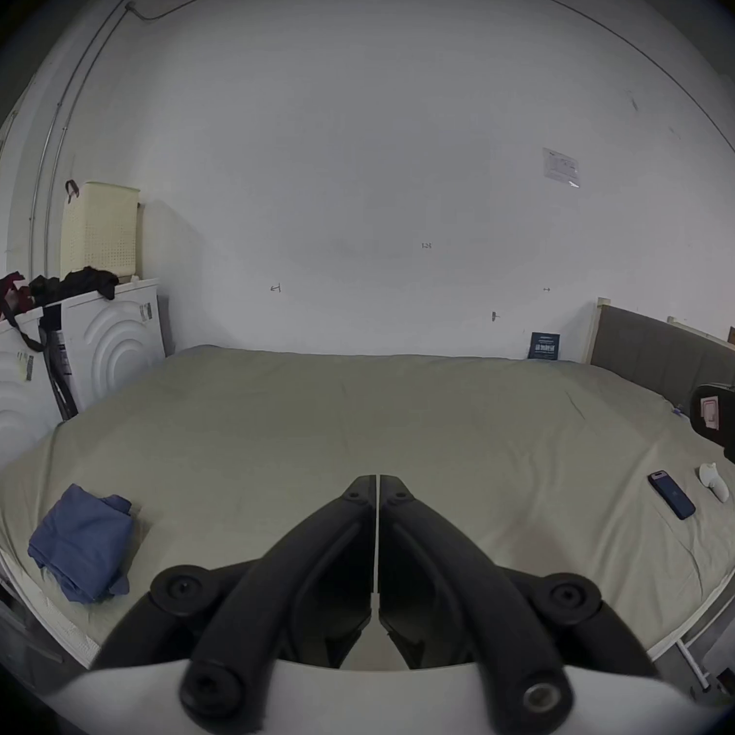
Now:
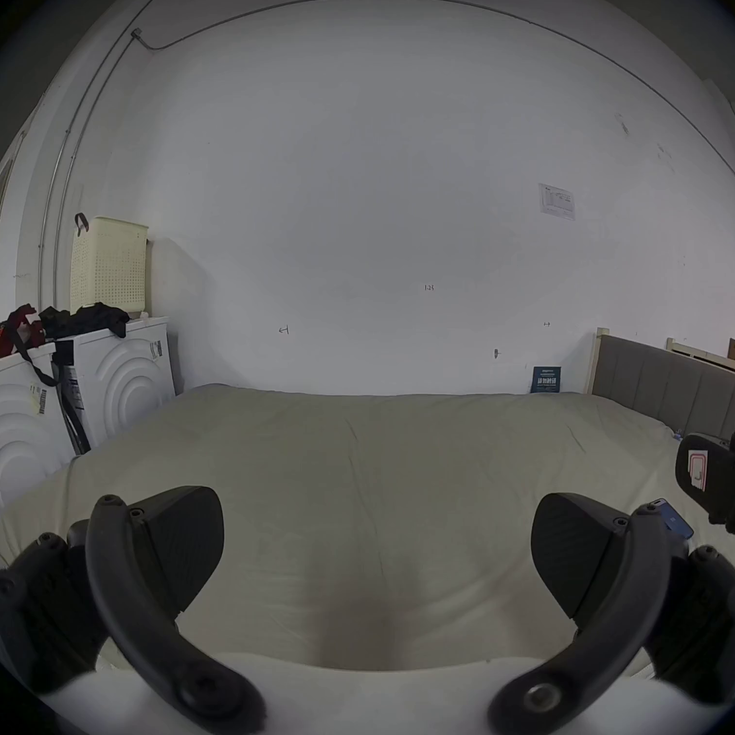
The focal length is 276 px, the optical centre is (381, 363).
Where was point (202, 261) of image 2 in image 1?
[194, 221]
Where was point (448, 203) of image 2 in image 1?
[448, 162]
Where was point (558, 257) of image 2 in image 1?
[560, 223]
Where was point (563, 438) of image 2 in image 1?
[561, 403]
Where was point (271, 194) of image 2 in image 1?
[265, 152]
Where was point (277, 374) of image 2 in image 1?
[269, 334]
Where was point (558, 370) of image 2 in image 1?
[556, 337]
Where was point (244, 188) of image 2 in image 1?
[237, 147]
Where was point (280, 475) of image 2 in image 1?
[266, 430]
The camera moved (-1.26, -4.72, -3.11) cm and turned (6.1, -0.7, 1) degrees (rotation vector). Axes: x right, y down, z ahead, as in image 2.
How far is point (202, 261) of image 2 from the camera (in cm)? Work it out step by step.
Match in image 1: (194, 221)
Lens distortion: too large to triangulate
Depth ≈ 111.1 cm
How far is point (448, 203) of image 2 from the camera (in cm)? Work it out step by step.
Match in image 1: (448, 162)
Lens distortion: too large to triangulate
Depth ≈ 107.5 cm
